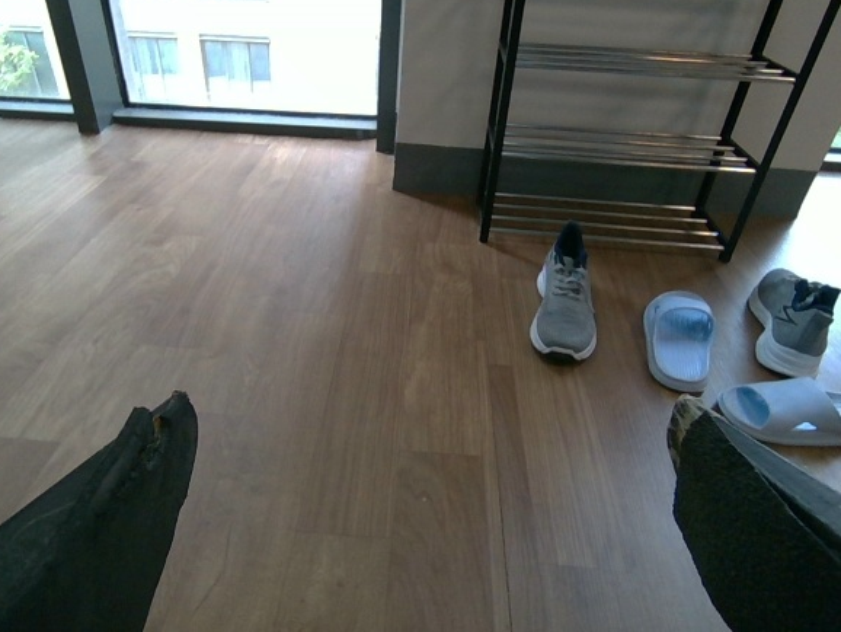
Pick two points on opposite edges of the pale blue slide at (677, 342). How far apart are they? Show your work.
True size ≈ 9.8 cm
Endpoints: (645, 342), (713, 342)
Size in the image = 713 − 645 = 68 px
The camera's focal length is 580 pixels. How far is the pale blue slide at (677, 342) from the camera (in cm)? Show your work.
Distance from the camera = focal length × true size / size in the image = 580 × 9.8 / 68 = 83.6 cm
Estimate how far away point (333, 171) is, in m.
1.482
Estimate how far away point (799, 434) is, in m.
0.743
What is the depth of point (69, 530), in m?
0.067
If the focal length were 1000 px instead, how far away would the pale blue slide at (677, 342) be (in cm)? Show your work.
Distance from the camera = focal length × true size / size in the image = 1000 × 9.8 / 68 = 144.1 cm
